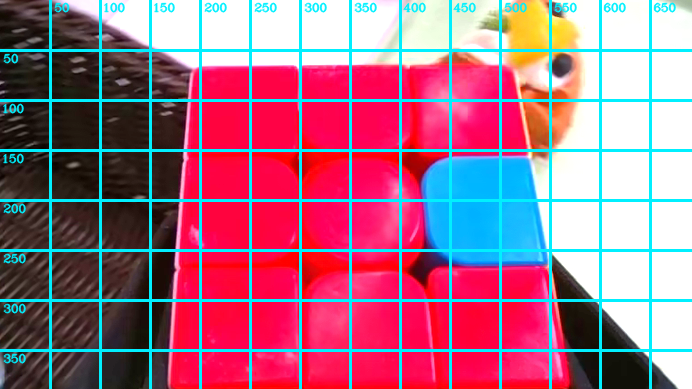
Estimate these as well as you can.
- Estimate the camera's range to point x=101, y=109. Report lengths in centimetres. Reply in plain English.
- Looking through the camera, point x=101, y=109 is about 26.7 cm away.
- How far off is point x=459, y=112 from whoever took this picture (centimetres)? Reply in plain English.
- In camera coordinates, point x=459, y=112 has a depth of 10.4 cm.
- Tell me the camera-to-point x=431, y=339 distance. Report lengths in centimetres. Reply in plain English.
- Looking through the camera, point x=431, y=339 is about 8.5 cm away.
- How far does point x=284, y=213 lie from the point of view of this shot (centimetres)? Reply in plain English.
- From the lens, point x=284, y=213 is about 9.2 cm away.
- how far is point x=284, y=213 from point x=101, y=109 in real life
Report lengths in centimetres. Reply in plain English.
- Point x=101, y=109 and point x=284, y=213 sit about 20.8 cm from each other.
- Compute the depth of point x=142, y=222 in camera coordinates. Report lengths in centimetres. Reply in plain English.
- The estimated depth of point x=142, y=222 from the camera is 30.7 cm.
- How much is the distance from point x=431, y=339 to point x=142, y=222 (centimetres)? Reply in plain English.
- Point x=431, y=339 and point x=142, y=222 sit about 25.3 cm from each other.
